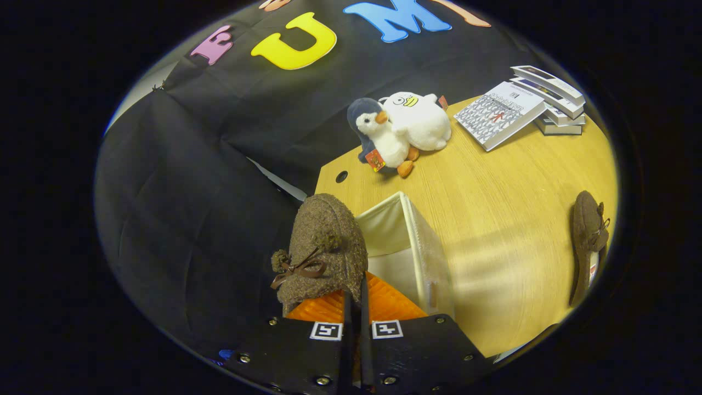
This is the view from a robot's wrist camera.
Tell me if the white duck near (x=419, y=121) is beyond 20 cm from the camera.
Yes.
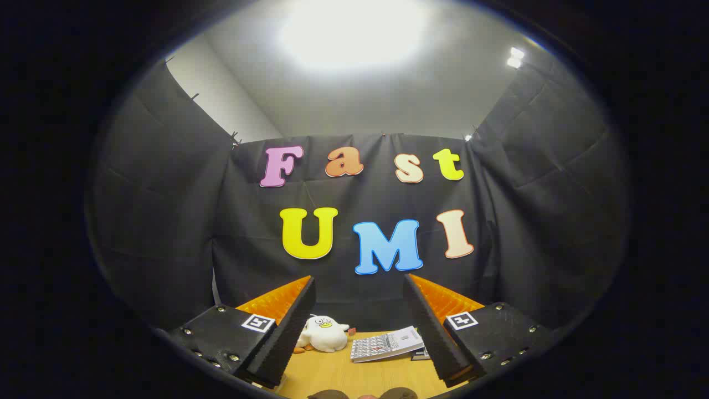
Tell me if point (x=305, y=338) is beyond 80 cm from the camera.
No.
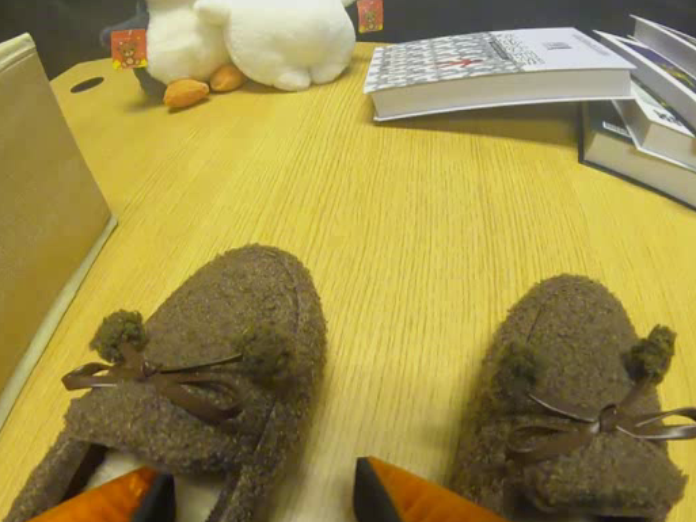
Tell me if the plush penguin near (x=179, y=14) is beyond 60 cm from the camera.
No.
